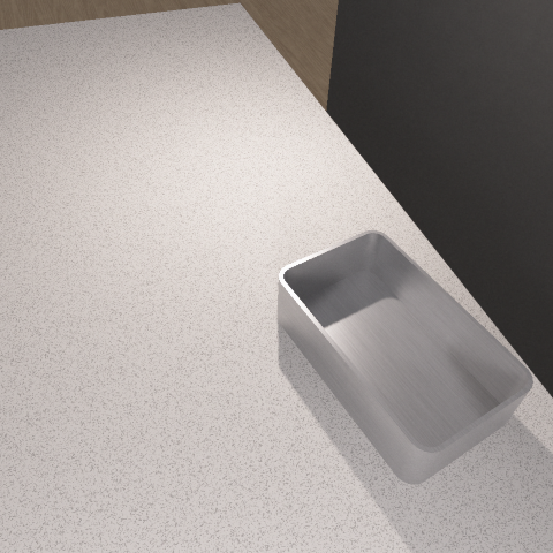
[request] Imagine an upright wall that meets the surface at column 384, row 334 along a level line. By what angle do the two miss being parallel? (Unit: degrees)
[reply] 90
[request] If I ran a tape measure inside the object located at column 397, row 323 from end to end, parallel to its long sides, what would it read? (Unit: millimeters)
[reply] 305
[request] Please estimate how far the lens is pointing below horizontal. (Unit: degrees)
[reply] 48
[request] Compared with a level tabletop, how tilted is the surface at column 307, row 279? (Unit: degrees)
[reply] 90
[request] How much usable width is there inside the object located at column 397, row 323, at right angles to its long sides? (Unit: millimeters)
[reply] 175
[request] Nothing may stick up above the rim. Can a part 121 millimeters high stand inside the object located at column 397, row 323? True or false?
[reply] false
